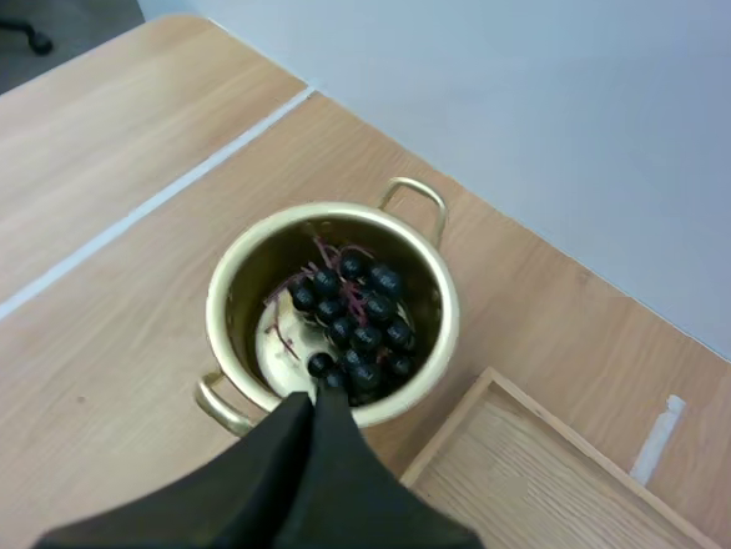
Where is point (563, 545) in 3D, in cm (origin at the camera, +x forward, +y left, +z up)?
(30.7, -12.9, -17.7)

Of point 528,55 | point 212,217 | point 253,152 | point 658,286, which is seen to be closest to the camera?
point 528,55

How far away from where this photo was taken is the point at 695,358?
0.39m

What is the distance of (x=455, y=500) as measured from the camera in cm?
31.8

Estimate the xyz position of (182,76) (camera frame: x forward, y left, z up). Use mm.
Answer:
(521, 196, 212)

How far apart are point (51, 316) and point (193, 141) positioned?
0.676 ft

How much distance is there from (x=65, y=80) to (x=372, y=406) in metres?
0.48

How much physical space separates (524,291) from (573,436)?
12.9cm

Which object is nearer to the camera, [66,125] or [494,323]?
[494,323]

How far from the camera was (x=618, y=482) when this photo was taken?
1.045 ft

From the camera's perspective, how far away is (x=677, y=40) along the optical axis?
0.27m

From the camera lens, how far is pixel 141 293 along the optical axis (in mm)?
390

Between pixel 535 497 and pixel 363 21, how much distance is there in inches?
15.66

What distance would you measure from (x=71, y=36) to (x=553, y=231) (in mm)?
1773

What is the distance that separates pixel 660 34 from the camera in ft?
0.89

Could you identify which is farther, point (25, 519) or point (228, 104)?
point (228, 104)

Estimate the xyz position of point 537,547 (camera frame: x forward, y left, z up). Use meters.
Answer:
(0.307, -0.111, -0.177)

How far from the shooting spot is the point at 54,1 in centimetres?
166.7

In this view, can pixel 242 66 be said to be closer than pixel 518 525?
No

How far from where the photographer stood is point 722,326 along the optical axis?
0.37 metres

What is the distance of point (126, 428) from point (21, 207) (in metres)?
0.23

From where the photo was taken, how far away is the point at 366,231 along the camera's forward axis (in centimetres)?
35.3

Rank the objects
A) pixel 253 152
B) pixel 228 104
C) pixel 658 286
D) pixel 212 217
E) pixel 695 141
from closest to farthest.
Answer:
pixel 695 141
pixel 658 286
pixel 212 217
pixel 253 152
pixel 228 104
